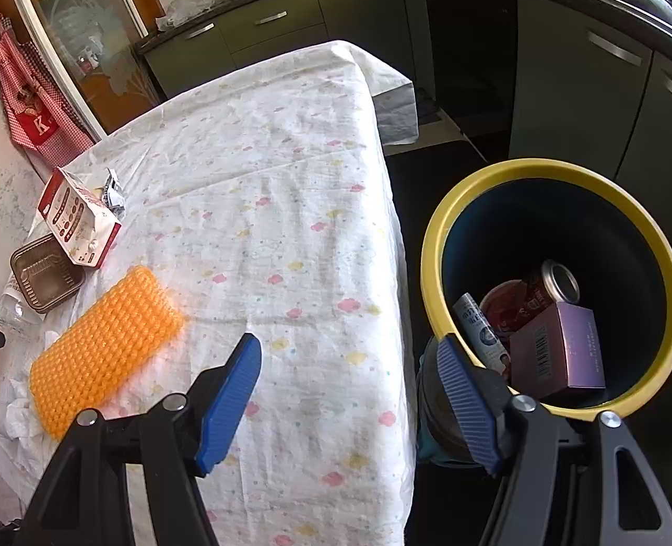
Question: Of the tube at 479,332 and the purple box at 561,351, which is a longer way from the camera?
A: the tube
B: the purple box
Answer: A

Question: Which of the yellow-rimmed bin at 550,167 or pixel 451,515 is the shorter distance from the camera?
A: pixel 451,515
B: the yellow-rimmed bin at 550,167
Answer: B

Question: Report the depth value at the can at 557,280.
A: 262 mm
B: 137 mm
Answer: A

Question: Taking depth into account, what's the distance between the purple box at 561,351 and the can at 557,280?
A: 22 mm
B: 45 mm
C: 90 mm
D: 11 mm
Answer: C

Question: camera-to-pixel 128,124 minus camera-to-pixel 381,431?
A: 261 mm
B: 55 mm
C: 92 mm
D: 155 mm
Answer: A

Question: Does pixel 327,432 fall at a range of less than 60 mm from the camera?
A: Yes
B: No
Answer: B

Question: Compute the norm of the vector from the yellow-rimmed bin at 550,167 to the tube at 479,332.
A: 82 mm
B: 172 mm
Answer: B

